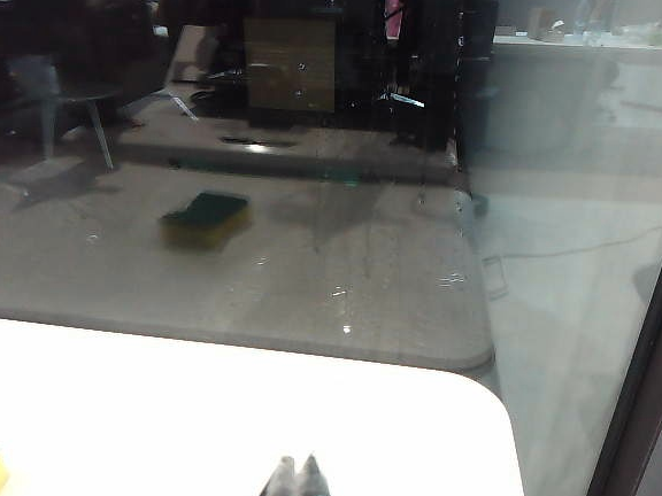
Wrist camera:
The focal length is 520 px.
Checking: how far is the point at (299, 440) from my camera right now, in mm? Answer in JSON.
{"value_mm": 348}
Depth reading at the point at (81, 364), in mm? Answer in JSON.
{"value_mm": 422}
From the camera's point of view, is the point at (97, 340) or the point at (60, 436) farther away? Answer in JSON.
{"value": "point at (97, 340)"}
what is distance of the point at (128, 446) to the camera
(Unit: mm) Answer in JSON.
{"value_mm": 345}
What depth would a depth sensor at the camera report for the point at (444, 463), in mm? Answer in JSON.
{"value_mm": 332}
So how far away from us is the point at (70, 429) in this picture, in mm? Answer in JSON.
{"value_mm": 359}
